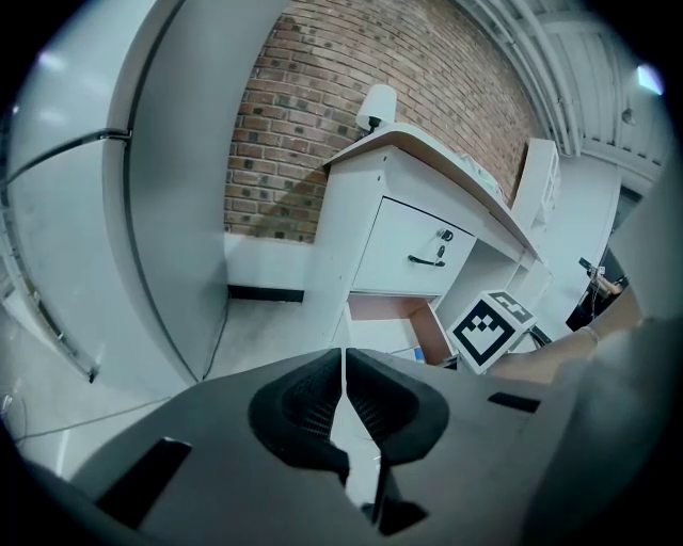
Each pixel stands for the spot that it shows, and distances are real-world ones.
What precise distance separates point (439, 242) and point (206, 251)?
2.351 ft

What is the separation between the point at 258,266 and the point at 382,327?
65.8cm

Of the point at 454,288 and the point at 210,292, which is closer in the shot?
the point at 210,292

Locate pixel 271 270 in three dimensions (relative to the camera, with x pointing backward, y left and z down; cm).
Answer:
(-80.2, 37.6, -0.5)

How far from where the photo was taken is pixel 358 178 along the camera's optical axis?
33.0cm

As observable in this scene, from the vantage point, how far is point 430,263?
33.7cm

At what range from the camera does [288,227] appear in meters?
0.763

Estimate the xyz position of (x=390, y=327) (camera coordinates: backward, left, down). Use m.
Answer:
(-0.509, -0.154, 0.189)

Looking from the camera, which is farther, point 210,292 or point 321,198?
point 321,198

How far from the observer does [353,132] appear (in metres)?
0.618

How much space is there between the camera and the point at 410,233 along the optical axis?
0.296 m

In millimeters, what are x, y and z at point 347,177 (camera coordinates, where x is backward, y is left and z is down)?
(-406, -10, -257)

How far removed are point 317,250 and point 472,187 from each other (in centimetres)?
57.3

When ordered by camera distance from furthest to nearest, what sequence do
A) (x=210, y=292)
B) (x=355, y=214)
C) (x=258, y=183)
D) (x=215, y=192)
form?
(x=258, y=183)
(x=210, y=292)
(x=215, y=192)
(x=355, y=214)

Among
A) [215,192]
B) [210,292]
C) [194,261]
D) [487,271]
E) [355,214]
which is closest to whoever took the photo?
[355,214]

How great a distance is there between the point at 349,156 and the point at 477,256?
36.02 inches

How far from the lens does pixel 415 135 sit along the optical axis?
16.0cm

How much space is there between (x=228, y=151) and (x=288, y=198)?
32.6 centimetres

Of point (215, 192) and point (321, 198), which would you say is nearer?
point (215, 192)

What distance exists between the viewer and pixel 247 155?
54.2 cm

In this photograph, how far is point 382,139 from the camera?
0.204m

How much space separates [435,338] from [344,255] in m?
0.381

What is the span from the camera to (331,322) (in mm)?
402
